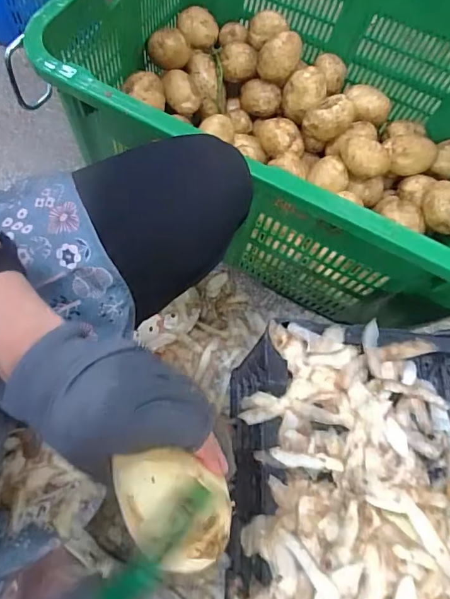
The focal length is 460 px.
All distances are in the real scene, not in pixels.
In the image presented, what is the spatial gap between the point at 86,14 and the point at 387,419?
63.4 cm

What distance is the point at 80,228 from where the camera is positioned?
0.37 m

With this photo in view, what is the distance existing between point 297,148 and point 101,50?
37.4 centimetres

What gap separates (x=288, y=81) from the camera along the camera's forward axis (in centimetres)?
79.2

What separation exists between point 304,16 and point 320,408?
0.70 metres

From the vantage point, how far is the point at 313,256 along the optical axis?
61.4 cm

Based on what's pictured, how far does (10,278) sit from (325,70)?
722 millimetres

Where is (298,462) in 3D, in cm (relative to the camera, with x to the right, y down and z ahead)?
(6.4, 14.5, 46.9)

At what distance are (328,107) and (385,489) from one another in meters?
0.58

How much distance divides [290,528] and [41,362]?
29.0 centimetres

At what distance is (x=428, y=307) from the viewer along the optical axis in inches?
24.46

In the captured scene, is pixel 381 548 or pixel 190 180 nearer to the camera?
pixel 190 180

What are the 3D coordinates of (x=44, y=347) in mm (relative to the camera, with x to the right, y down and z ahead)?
(-111, 27, 275)

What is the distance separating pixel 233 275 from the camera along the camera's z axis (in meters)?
0.82

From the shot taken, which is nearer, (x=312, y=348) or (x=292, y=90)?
(x=312, y=348)

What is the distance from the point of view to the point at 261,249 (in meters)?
0.68

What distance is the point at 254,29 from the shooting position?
0.81 metres

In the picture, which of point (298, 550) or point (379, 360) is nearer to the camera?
point (298, 550)

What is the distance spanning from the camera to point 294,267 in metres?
0.68

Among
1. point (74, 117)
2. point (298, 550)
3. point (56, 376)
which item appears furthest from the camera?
point (74, 117)

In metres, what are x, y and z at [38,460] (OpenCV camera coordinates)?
(-0.190, 0.157, 0.473)

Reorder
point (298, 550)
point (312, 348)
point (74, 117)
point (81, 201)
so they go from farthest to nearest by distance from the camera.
point (74, 117) → point (312, 348) → point (298, 550) → point (81, 201)

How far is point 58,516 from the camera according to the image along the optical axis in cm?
48.3
